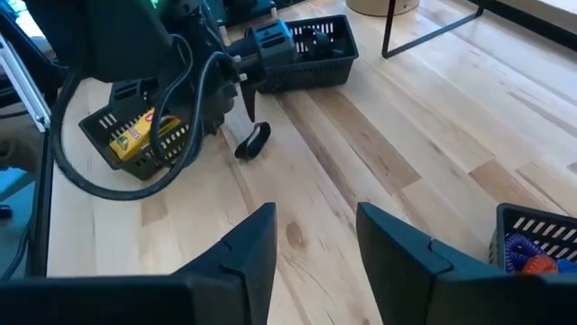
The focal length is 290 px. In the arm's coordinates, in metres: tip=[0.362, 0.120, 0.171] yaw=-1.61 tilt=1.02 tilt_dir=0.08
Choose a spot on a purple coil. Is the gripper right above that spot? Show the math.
Purple coil: pixel (517, 243)
Spot straight below the gripper: (346, 309)
Gap right in the image ~ 0.146 m
Gap up in the image ~ 0.041 m
Image right, in the arm's axes = (cos(yaw), sin(yaw)) = (cos(-1.61), sin(-1.61)) = (-0.039, -0.999)
Image up, in the arm's axes = (-sin(yaw), cos(yaw)) = (0.999, -0.039)
Move = gap right * image right + gap up * image up = 0.146 * (-0.039, -0.999) + 0.041 * (0.999, -0.039) = (0.035, -0.147) m
Target = tip + move = (0.362, 0.120) + (0.035, -0.147) = (0.397, -0.027) m
Distance to move = sqrt(0.035**2 + (-0.147)**2) = 0.151 m
Lined up (within 0.02 m)? 0.151 >= 0.02, so no
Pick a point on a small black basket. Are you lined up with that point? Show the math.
Small black basket: pixel (103, 127)
Spot straight below the gripper: (346, 309)
Gap right in the image ~ -0.273 m
Gap up in the image ~ 0.195 m
Image right, in the arm's axes = (cos(yaw), sin(yaw)) = (cos(-1.61), sin(-1.61)) = (-0.039, -0.999)
Image up, in the arm's axes = (-sin(yaw), cos(yaw)) = (0.999, -0.039)
Move = gap right * image right + gap up * image up = -0.273 * (-0.039, -0.999) + 0.195 * (0.999, -0.039) = (0.205, 0.265) m
Target = tip + move = (0.362, 0.120) + (0.205, 0.265) = (0.567, 0.385) m
Distance to move = sqrt(0.205**2 + 0.265**2) = 0.335 m
Lined up (within 0.02 m)? 0.335 >= 0.02, so no
